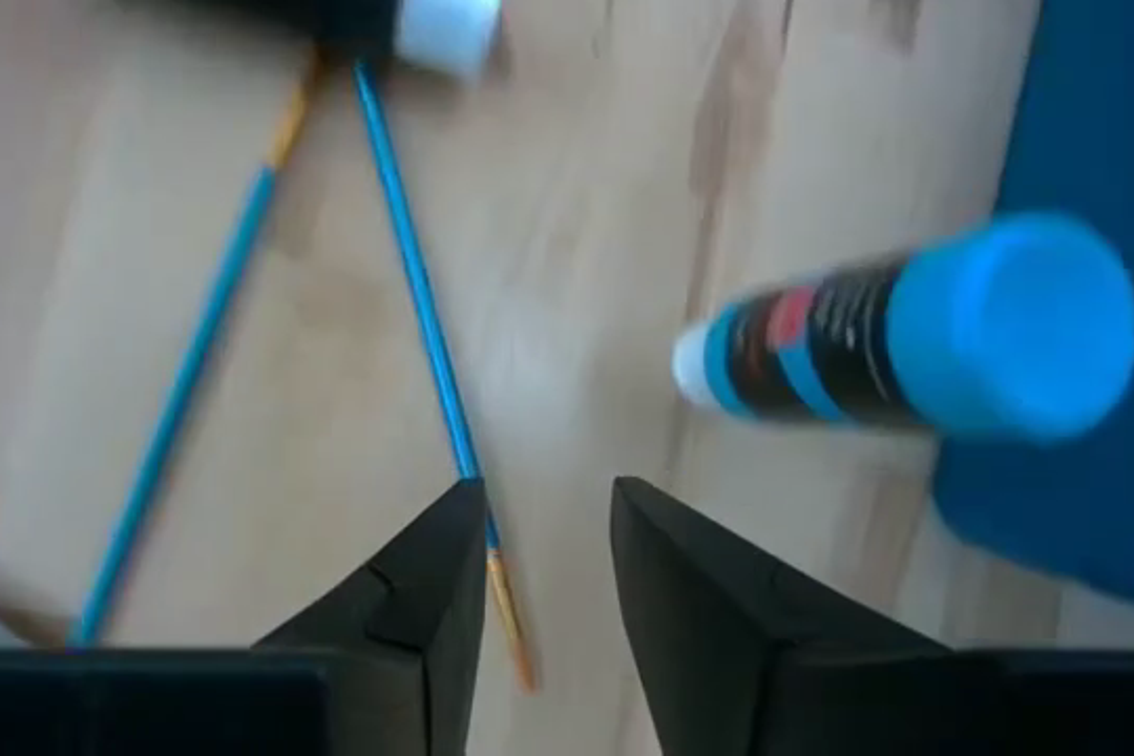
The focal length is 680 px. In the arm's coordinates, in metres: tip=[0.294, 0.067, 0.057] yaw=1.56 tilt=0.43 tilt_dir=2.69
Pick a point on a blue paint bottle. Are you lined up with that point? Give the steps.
Blue paint bottle: pixel (962, 337)
Where the gripper would land: (477, 468)
Error right in the image ≈ 0.054 m
Error up in the image ≈ 0.026 m
Image right, in the arm's axes = (cos(yaw), sin(yaw)) = (cos(1.56), sin(1.56)) = (0.011, 1.000)
Image up, in the arm's axes = (-sin(yaw), cos(yaw)) = (-1.000, 0.011)
Move = error right · image right + error up · image up = 0.054 · (0.011, 1.000) + 0.026 · (-1.000, 0.011) = (-0.025, 0.054) m
Target = tip + move = (0.294, 0.067) + (-0.025, 0.054) = (0.269, 0.121) m
Length of the move = √((-0.025)² + 0.054²) = 0.060 m
Lined up (within 0.02 m)? 0.060 ≥ 0.02, so no
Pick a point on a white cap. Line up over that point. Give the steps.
White cap: pixel (446, 40)
Where the gripper would land: (477, 468)
Error right in the image ≈ -0.011 m
Error up in the image ≈ 0.102 m
Image right, in the arm's axes = (cos(yaw), sin(yaw)) = (cos(1.56), sin(1.56)) = (0.011, 1.000)
Image up, in the arm's axes = (-sin(yaw), cos(yaw)) = (-1.000, 0.011)
Move = error right · image right + error up · image up = -0.011 · (0.011, 1.000) + 0.102 · (-1.000, 0.011) = (-0.102, -0.010) m
Target = tip + move = (0.294, 0.067) + (-0.102, -0.010) = (0.192, 0.057) m
Length of the move = √((-0.102)² + (-0.010)²) = 0.102 m
Lined up before the move (within 0.02 m)? 0.102 ≥ 0.02, so no
